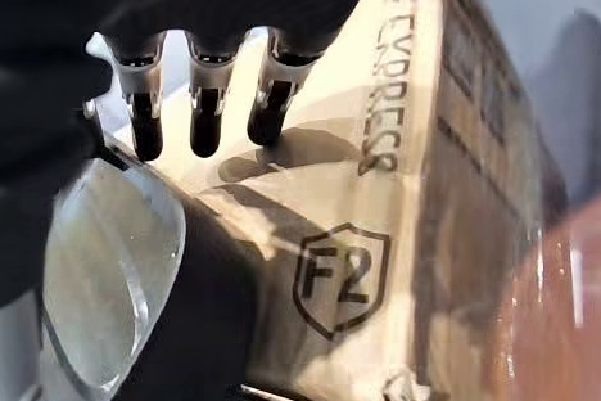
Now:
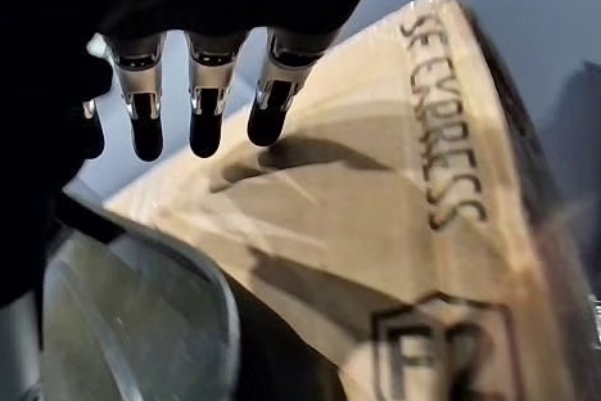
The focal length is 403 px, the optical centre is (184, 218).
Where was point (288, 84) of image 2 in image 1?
on the gripper
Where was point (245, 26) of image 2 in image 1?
on the gripper
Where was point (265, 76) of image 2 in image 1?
on the gripper
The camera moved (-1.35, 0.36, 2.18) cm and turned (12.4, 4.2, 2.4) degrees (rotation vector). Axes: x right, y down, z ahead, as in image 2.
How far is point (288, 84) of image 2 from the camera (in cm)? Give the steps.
Same point in image 1: it moves with the camera, so can't triangulate
Estimated depth ~ 12.3 cm
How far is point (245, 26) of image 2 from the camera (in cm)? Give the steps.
Same point in image 1: it moves with the camera, so can't triangulate
Estimated depth ~ 8.7 cm
